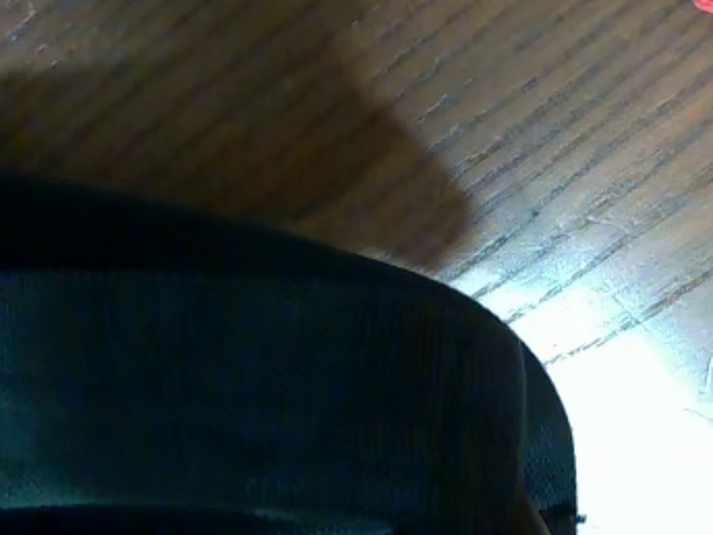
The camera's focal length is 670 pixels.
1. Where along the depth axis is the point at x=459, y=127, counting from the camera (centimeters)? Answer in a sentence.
Relative to the camera, the point at x=459, y=127 sits at a depth of 11.9 centimeters.
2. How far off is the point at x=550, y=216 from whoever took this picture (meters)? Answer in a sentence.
The point at x=550, y=216 lies at roughly 0.125 meters from the camera.
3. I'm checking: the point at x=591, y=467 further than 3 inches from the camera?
Yes.
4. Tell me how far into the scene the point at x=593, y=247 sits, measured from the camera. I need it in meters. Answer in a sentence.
Along the camera's viewing axis, the point at x=593, y=247 is 0.127 meters out.
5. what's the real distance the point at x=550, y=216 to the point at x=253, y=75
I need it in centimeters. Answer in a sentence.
In the real scene, the point at x=550, y=216 and the point at x=253, y=75 are separated by 5.9 centimeters, point to point.
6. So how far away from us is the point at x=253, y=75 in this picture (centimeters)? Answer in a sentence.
The distance from the camera to the point at x=253, y=75 is 11.8 centimeters.
